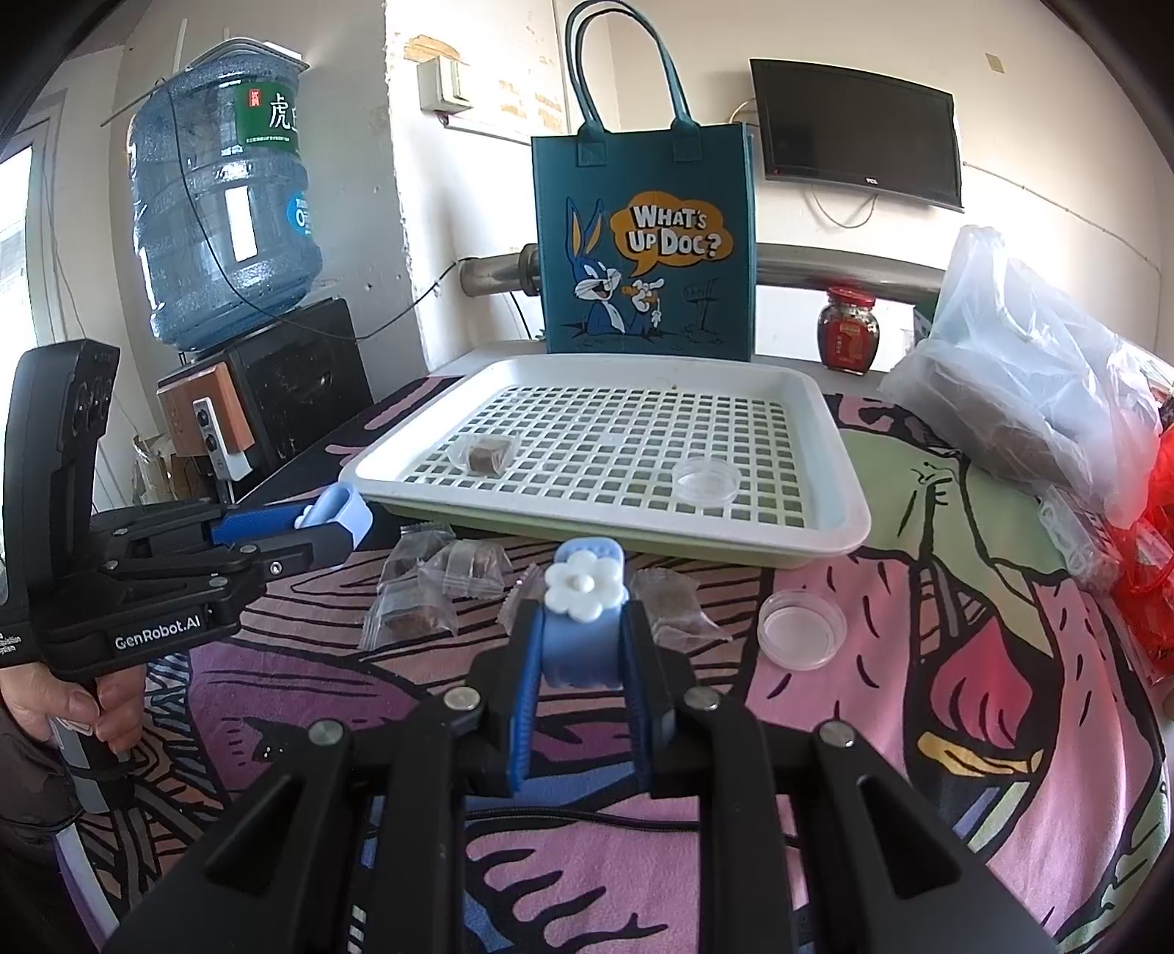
Question: How broad is the white flower at x=585, y=584?
Answer: 2.0 centimeters

Question: Could you estimate how far the red jar at x=850, y=332 is from the camera?
Answer: 44.3 centimeters

